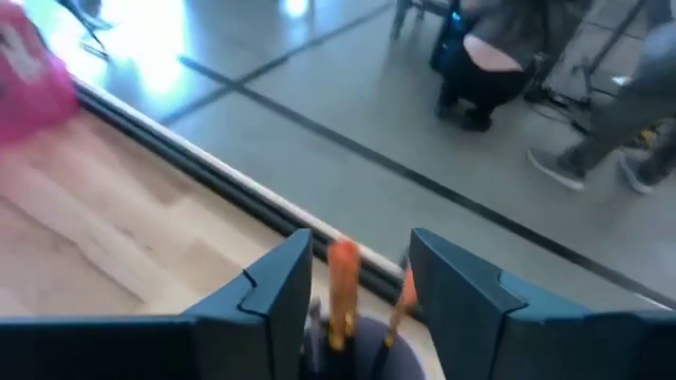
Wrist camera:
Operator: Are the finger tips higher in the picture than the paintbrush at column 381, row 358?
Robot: yes
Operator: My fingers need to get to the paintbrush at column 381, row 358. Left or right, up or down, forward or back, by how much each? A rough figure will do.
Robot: 0 in to the right; 3 in down; 1 in forward
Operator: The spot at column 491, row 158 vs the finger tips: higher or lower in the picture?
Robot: higher
